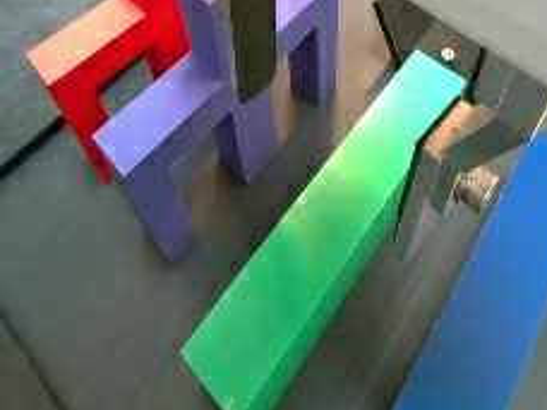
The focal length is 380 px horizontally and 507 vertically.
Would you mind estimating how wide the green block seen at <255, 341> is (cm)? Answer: 4.8 cm
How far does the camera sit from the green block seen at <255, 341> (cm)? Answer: 17.0 cm
